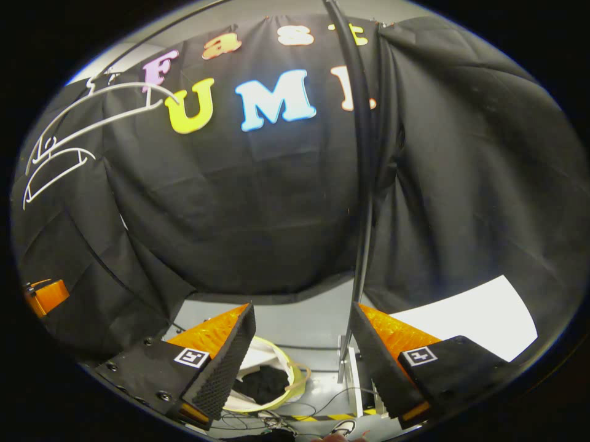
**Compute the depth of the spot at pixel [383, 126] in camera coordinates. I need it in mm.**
724mm.

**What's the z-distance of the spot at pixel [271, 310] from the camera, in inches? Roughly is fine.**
41in.

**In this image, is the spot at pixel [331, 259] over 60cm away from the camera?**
Yes.

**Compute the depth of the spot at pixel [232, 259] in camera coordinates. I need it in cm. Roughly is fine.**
99cm.

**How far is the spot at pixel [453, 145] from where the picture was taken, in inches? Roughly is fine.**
18in.

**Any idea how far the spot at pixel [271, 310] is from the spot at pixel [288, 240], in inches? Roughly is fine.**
20in.

